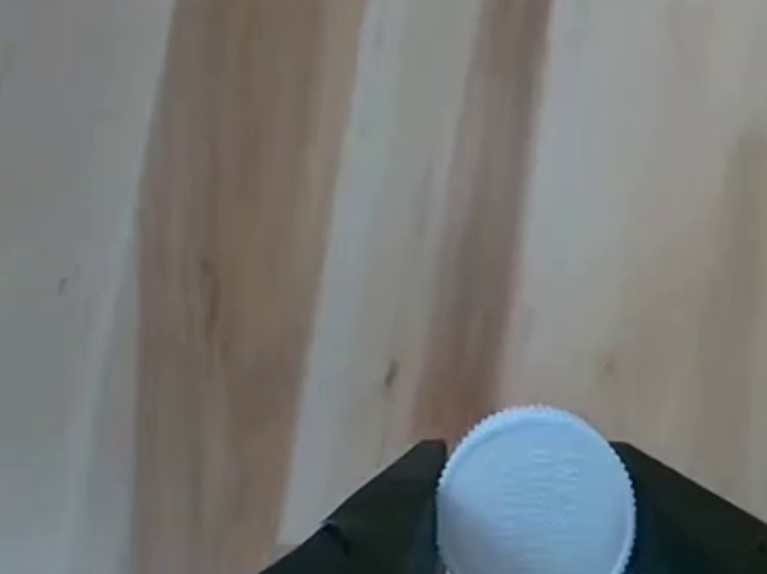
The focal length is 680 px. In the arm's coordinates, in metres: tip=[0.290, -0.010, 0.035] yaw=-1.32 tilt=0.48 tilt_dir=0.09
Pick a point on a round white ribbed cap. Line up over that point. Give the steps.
Round white ribbed cap: at (536, 511)
Where the gripper would land: (536, 475)
Gap right in the picture ≈ -0.005 m
Gap up in the picture ≈ -0.003 m
Picture right, in the arm's axes = (cos(yaw), sin(yaw)) = (cos(-1.32), sin(-1.32)) = (0.248, -0.969)
Picture up, in the arm's axes = (-sin(yaw), cos(yaw)) = (0.969, 0.248)
Move = gap right * picture right + gap up * picture up = -0.005 * (0.248, -0.969) + (-0.003) * (0.969, 0.248) = (-0.004, 0.004) m
New position = tip + move = (0.290, -0.010) + (-0.004, 0.004) = (0.286, -0.006) m
Length of the move = sqrt((-0.004)^2 + 0.004^2) = 0.006 m
Lined up before moving (within 0.02 m)? 0.006 < 0.02, so yes
